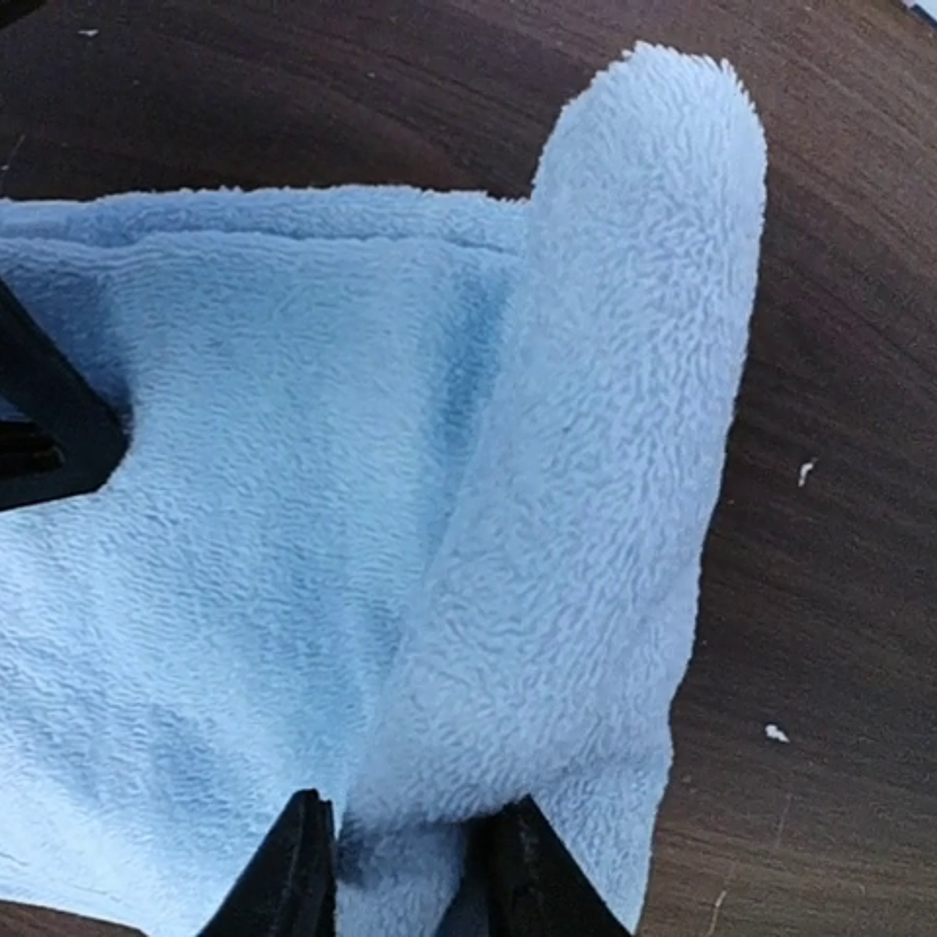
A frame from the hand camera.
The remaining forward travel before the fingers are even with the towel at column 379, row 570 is 1.9 in.
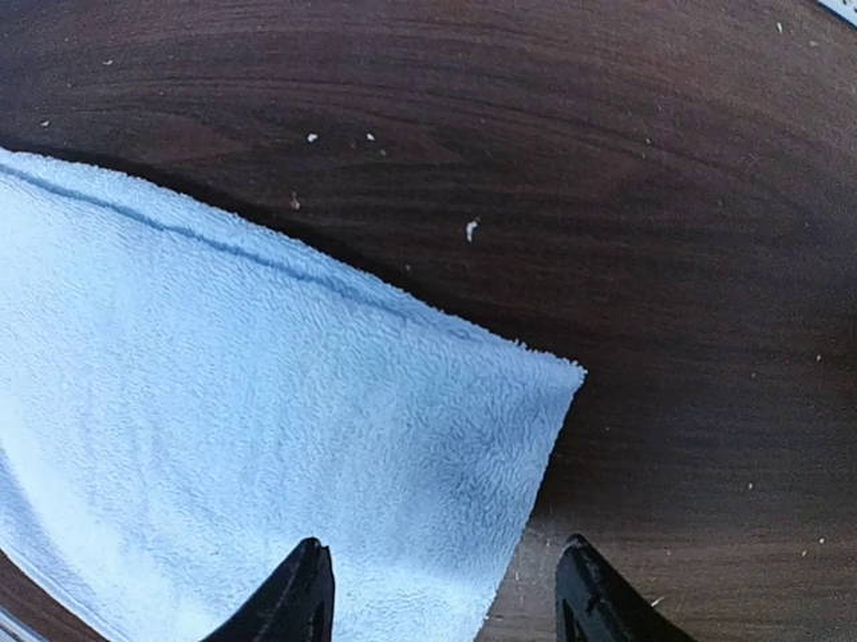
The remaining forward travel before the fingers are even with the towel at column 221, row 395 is 2.1 in.
